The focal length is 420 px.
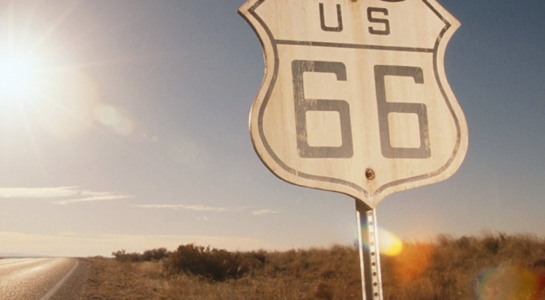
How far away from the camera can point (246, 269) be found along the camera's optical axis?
13.6m

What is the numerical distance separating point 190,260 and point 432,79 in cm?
1329

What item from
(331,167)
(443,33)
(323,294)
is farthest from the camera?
(323,294)

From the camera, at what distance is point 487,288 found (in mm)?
7398

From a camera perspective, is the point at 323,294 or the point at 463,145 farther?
the point at 323,294

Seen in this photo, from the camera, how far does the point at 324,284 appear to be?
8586mm

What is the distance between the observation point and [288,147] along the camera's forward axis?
1.70m

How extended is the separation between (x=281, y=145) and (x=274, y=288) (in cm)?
845

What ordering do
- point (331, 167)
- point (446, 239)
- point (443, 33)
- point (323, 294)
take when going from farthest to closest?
point (446, 239) > point (323, 294) > point (443, 33) > point (331, 167)

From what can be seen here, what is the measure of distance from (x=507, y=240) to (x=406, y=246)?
2674mm

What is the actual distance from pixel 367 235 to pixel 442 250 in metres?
10.5

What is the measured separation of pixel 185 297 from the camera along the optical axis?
915 centimetres

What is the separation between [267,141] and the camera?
1701 millimetres

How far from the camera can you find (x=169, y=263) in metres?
14.6

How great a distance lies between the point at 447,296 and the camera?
24.1 ft

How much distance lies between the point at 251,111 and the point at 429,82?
0.85 metres

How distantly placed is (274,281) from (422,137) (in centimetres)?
1007

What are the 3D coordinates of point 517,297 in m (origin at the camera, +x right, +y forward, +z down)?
(3.96, 6.74, 2.37)

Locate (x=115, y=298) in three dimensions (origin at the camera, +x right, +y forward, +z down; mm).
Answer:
(-3364, 8938, 3180)

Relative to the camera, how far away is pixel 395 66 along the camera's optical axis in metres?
1.89

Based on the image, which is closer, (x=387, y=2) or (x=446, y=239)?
(x=387, y=2)

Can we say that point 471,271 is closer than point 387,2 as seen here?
No

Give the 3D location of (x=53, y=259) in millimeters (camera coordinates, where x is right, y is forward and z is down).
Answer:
(-13003, 24859, 6522)
